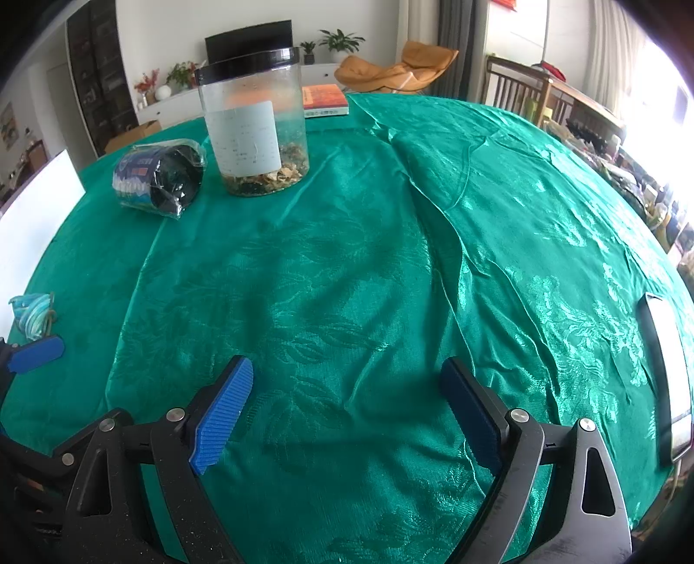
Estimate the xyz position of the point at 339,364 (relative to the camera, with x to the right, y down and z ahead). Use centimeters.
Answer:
(-0.2, 3.6, 12.1)

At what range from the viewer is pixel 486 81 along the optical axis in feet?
4.952

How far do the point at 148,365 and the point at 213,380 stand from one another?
4.6cm

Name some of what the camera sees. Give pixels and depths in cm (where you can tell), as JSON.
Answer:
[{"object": "pouch", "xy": [33, 315]}, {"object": "orange book", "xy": [325, 100], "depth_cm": 33.8}, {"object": "phone", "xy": [666, 373]}, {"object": "jar", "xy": [256, 126], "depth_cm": 16.2}]

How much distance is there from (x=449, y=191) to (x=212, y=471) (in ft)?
0.821

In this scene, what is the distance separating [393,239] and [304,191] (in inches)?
3.48

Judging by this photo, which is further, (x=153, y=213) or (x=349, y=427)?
(x=153, y=213)

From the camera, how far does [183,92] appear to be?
5.921 ft

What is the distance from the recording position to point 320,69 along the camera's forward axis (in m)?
1.949

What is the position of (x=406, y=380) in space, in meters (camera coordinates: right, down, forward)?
(0.028, 0.042, 0.114)

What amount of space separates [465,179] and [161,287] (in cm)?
27.0

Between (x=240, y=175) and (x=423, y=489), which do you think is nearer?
(x=423, y=489)

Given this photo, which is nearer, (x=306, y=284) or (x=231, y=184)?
(x=306, y=284)

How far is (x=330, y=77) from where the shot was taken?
2.022 meters

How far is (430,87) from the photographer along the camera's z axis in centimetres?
192.7

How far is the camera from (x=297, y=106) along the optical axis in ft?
0.576

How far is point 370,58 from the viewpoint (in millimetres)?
1962

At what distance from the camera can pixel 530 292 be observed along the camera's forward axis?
0.467 feet
